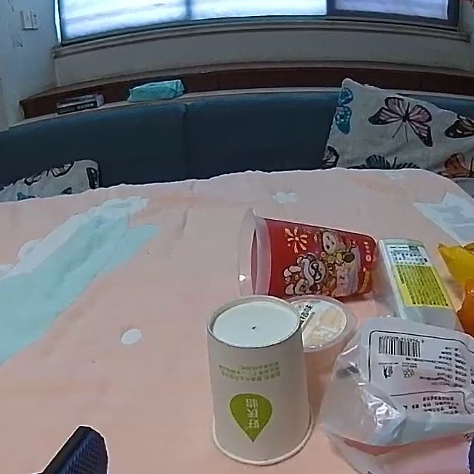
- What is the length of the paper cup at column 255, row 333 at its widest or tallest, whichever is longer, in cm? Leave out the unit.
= 10.4
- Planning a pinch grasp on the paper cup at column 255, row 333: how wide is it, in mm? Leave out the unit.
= 54
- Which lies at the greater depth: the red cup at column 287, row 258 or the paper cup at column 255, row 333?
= red cup
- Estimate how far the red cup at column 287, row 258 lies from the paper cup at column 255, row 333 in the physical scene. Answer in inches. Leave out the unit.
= 5.0
